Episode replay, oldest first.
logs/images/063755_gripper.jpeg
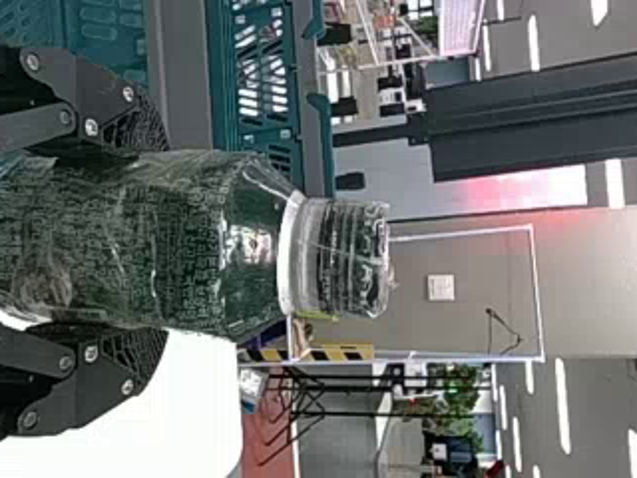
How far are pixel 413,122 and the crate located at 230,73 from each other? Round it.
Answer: 1.0 m
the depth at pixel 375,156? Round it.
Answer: 2.3 m
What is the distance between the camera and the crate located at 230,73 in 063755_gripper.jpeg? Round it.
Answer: 0.6 m
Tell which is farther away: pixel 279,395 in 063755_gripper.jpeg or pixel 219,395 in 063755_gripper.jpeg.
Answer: pixel 279,395 in 063755_gripper.jpeg
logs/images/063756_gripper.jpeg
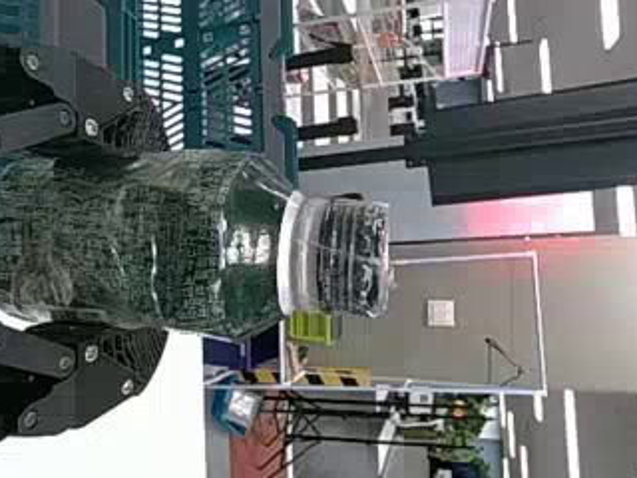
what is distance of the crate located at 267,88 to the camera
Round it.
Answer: 0.5 m
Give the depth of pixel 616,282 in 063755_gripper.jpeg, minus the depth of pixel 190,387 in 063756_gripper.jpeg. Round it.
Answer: 1.2 m
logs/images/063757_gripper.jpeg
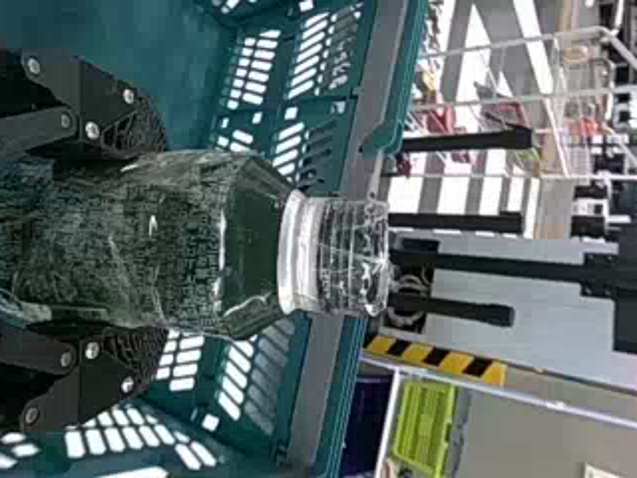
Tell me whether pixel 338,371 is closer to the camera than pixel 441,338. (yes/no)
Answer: yes
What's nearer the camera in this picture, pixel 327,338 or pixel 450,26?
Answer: pixel 327,338
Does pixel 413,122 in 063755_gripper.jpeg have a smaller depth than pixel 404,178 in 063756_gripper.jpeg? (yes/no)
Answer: yes
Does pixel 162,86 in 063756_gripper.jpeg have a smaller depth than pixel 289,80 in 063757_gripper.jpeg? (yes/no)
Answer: no
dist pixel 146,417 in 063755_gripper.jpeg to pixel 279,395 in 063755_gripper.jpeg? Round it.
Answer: 2.5 m
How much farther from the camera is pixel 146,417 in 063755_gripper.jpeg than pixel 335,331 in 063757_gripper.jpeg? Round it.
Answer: 0.3 m
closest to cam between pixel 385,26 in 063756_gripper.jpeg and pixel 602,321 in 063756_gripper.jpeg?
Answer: pixel 602,321 in 063756_gripper.jpeg
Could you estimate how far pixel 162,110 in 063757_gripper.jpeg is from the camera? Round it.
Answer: 0.5 m
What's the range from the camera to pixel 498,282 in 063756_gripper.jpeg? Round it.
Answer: 2.0 m
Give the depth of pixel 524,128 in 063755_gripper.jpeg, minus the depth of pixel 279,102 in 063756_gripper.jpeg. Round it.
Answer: 0.9 m
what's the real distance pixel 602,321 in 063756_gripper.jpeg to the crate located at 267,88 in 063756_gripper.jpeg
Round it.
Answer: 2.0 m
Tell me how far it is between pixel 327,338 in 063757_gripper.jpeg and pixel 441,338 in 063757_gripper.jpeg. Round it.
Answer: 1.8 m
